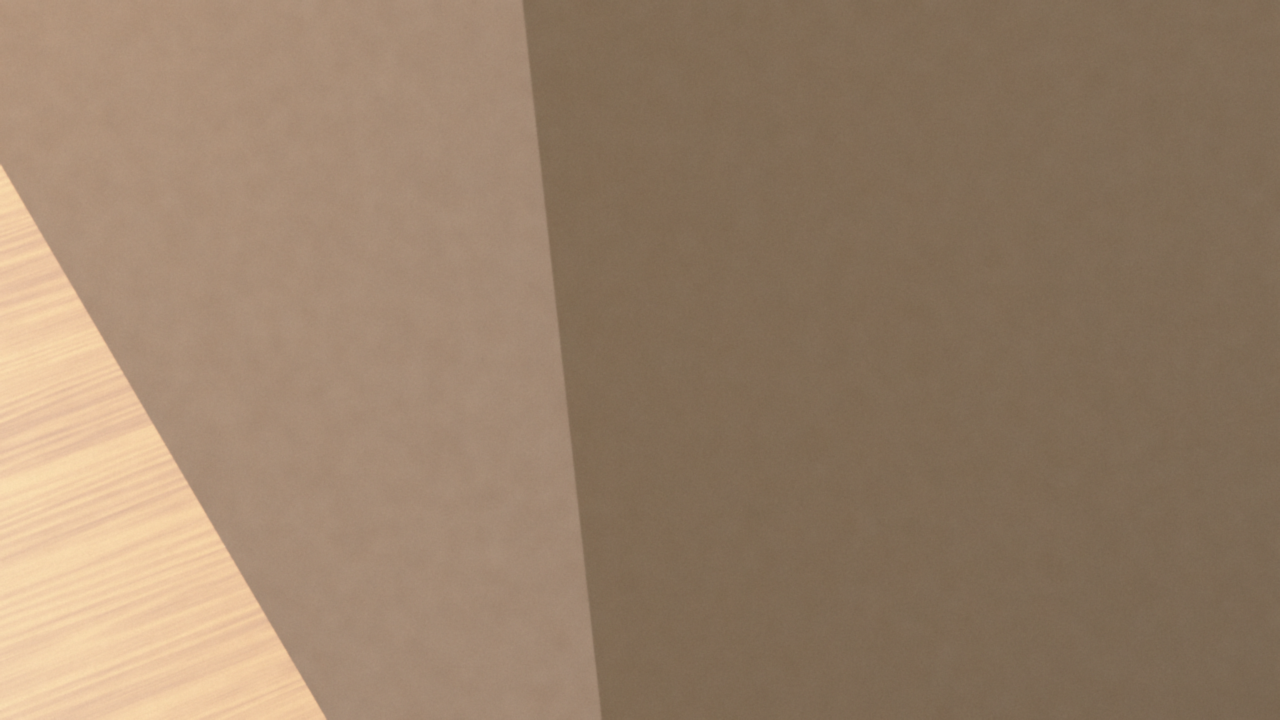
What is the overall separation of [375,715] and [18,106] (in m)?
0.178

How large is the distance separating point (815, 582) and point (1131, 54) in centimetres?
6.2

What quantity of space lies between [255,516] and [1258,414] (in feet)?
0.578

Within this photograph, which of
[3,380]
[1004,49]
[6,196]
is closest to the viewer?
[1004,49]

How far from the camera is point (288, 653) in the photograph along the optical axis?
49.5 centimetres

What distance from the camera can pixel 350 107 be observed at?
36.8 centimetres

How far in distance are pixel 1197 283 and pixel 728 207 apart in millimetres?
57

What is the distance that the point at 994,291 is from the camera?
0.337 m

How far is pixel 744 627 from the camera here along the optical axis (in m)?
0.345

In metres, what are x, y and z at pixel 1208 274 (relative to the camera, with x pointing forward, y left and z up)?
(0.347, -0.058, 0.009)

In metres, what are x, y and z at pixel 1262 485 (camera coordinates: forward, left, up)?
(0.365, -0.066, -0.013)

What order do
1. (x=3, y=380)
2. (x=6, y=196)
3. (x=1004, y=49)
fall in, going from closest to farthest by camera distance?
(x=1004, y=49) → (x=3, y=380) → (x=6, y=196)

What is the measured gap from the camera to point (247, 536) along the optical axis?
0.498 metres

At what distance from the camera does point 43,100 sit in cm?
55.8

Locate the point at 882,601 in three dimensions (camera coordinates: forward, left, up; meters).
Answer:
(0.351, -0.025, -0.025)

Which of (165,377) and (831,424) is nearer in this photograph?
(831,424)

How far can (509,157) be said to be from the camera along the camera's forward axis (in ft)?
1.039

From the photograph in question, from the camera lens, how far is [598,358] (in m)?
0.321

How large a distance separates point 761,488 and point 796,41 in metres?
0.048

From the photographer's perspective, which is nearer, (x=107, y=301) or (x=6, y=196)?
(x=107, y=301)

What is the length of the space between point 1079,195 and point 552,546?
6.3 cm

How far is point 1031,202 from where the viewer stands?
0.333 m
